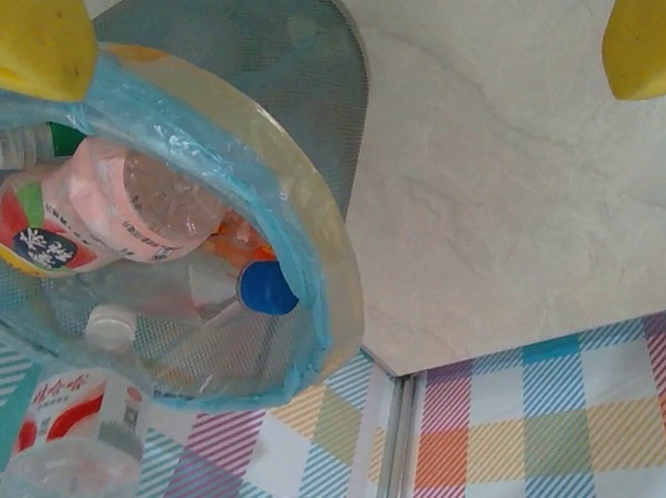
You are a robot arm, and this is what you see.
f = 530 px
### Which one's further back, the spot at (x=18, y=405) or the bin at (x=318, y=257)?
The spot at (x=18, y=405) lies farther out.

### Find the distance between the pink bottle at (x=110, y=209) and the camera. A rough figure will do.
24 cm from the camera.

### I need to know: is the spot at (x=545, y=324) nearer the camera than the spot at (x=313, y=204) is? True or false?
False

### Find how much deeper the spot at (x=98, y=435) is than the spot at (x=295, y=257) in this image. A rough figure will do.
By about 4 cm.

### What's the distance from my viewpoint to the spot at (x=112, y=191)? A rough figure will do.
Depth: 23 cm.

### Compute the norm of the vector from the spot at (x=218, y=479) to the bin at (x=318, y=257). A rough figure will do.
About 43 cm, straight-line.

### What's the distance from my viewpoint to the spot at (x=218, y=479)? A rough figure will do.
The camera is 58 cm from the spot at (x=218, y=479).

